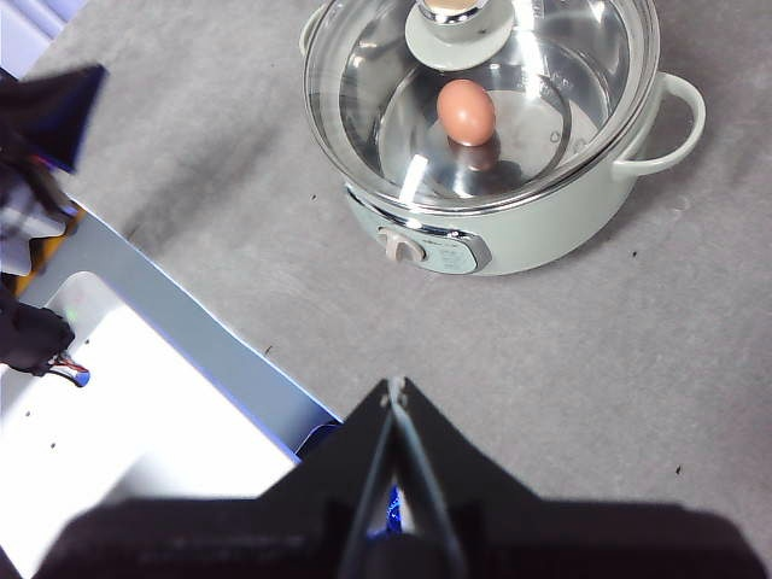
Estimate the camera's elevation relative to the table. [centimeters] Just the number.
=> 44.8
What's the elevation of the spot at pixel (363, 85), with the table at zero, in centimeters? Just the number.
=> 9.3
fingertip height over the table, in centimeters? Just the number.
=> 31.7
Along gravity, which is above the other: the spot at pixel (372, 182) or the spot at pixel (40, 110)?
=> spot at pixel (40, 110)
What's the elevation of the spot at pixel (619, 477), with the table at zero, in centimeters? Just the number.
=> 0.0
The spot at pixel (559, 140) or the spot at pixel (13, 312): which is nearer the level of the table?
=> spot at pixel (559, 140)
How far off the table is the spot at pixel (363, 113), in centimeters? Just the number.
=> 8.3
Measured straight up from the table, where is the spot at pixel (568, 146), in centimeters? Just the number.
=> 4.8
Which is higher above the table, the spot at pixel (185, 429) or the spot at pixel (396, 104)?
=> spot at pixel (396, 104)
